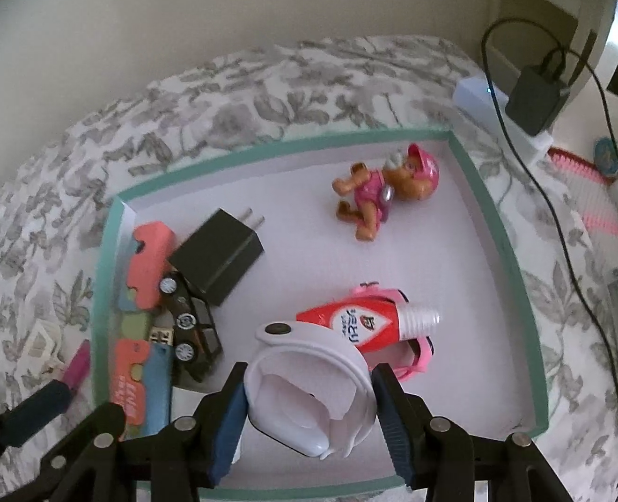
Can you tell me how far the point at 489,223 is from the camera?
17.7 centimetres

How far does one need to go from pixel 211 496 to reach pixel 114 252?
0.648 feet

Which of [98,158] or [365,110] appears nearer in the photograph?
[365,110]

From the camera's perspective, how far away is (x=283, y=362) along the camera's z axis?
0.11 m

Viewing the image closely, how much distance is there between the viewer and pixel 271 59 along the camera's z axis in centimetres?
33.2

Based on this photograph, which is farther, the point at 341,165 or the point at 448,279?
the point at 341,165

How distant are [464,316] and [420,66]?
32.3 cm

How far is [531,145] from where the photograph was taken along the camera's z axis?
0.669 feet

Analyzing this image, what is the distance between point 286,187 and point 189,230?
0.275 feet

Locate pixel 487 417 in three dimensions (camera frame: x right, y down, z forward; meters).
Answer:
(0.116, 0.102, 0.136)

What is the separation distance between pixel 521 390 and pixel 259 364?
17.1 cm

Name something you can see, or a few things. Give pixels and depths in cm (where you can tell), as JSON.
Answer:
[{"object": "white plastic holder", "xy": [308, 384]}, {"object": "shallow teal-edged box", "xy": [497, 230], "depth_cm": 16.8}]

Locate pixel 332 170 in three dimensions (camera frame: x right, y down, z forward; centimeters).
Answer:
(1.8, -6.6, 22.7)

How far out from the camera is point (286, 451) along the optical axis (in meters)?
0.14

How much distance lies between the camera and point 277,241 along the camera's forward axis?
0.20 metres

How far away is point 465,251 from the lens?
0.19 meters

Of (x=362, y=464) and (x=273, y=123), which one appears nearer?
(x=362, y=464)

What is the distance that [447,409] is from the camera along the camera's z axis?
0.467 feet
